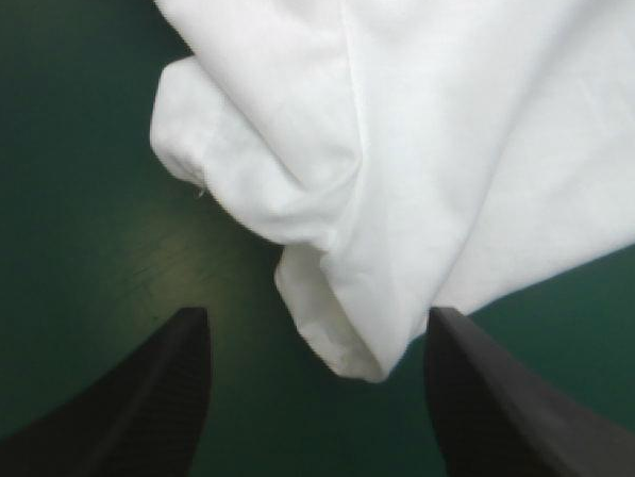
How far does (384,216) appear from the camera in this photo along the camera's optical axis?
157 mm

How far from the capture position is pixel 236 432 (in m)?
0.20

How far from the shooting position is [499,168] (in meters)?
0.18

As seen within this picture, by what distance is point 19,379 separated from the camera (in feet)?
0.68

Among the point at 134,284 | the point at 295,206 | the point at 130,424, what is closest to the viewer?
the point at 130,424

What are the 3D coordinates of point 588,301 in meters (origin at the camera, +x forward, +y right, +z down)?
(0.187, 0.094, 0.022)

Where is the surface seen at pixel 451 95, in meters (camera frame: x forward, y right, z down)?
(0.163, 0.042, -0.045)

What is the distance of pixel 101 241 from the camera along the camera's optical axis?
0.20 m

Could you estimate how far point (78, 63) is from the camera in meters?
0.18

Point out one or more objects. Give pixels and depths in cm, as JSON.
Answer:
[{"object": "T-shirt", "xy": [341, 340], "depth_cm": 17.9}]

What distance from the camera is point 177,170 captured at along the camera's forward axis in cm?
16.3

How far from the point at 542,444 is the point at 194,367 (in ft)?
0.21

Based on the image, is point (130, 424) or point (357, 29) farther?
point (357, 29)

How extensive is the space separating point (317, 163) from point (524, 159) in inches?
2.91

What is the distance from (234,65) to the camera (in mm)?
149

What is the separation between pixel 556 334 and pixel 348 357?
0.246 feet

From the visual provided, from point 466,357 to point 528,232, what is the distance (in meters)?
0.10

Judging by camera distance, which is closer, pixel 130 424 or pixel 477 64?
pixel 130 424
